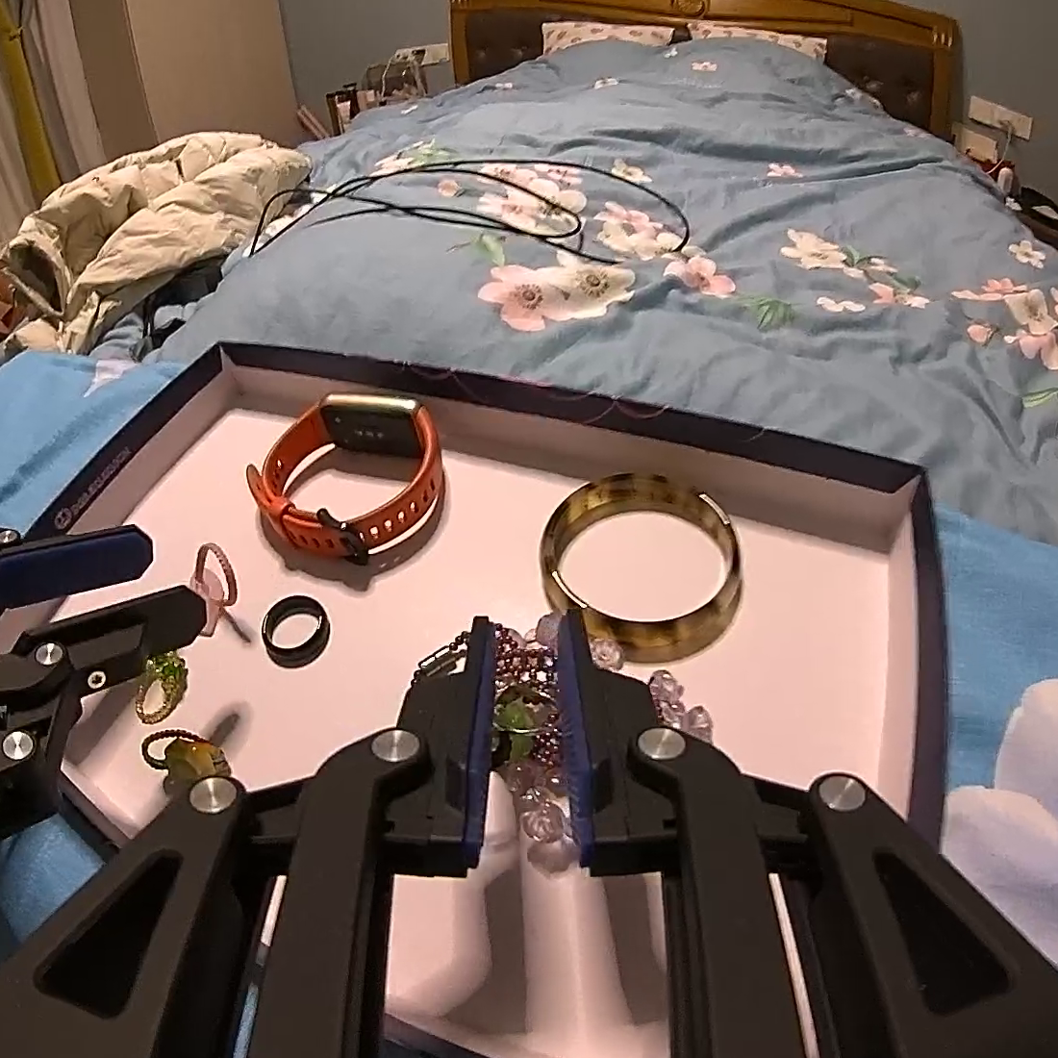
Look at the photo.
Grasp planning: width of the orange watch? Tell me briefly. Around 6.6 centimeters across.
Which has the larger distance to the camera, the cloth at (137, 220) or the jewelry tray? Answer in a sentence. The cloth is further away.
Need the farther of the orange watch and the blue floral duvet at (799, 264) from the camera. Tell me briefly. the blue floral duvet
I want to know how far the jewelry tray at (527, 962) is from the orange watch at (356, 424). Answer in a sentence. My estimate is 18.6 centimeters.
